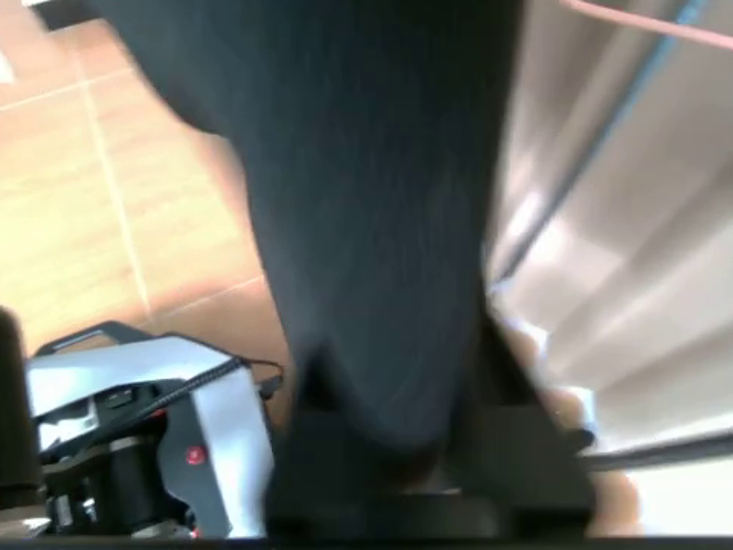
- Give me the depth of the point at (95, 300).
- Approx. 46.9 in
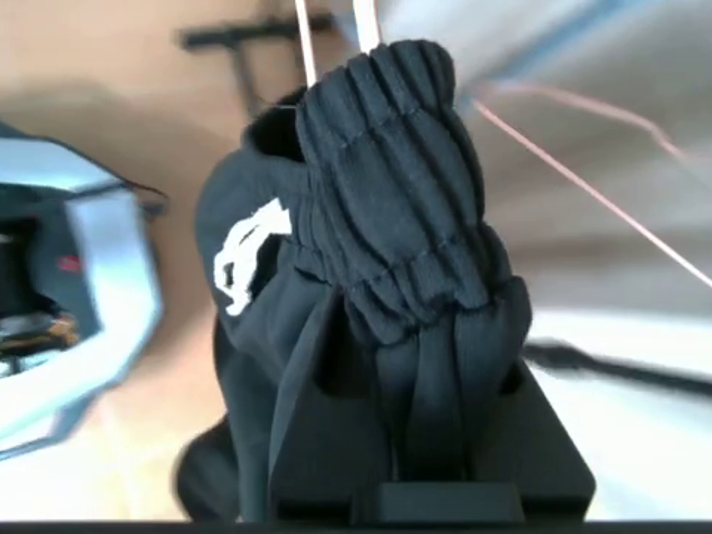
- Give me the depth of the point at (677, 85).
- Approx. 21.1 in
